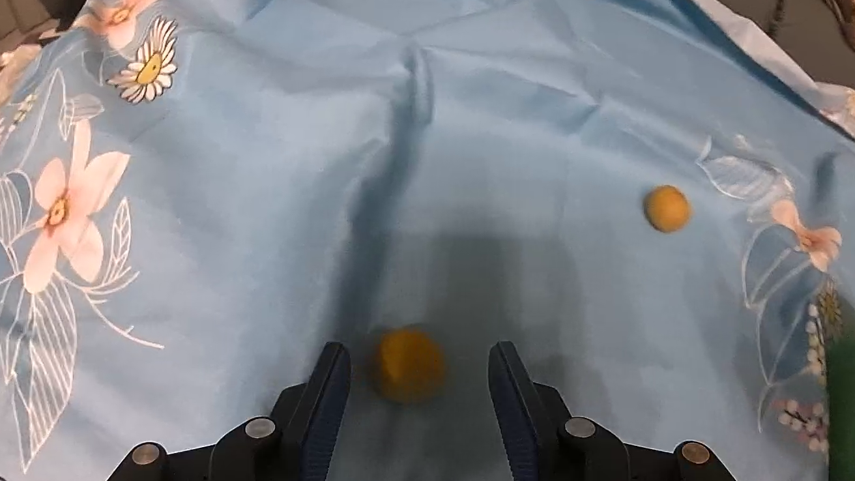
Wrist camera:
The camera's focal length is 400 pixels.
Compute the depth of the blue flowered cloth seen at column 307, row 115 in camera coordinates. No need to be exact. Answer in a sentence. Answer: In this image, the depth of the blue flowered cloth seen at column 307, row 115 is roughly 0.17 metres.
Give the depth of the small orange fruit seen at column 409, row 364 relative to the camera. No need to be exact. Answer in a sentence. Answer: The estimated depth of the small orange fruit seen at column 409, row 364 from the camera is 0.13 metres.
Distance from the small orange fruit seen at column 409, row 364 to the blue flowered cloth seen at column 307, row 115? No need to be exact. Answer in a sentence. Answer: A string stretched from the blue flowered cloth seen at column 307, row 115 to the small orange fruit seen at column 409, row 364 would measure 0.11 metres.
is the small orange fruit seen at column 409, row 364 over 0.01 metres wide Answer: yes
